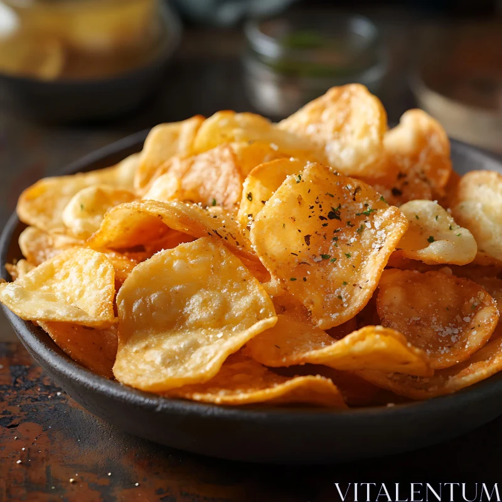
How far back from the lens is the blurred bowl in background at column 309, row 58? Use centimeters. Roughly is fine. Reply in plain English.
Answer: Seen from the camera, the blurred bowl in background at column 309, row 58 lies at a depth of 59 centimeters.
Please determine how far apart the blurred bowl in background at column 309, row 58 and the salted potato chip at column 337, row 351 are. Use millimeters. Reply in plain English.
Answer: The direct distance between the blurred bowl in background at column 309, row 58 and the salted potato chip at column 337, row 351 works out to 310 millimeters.
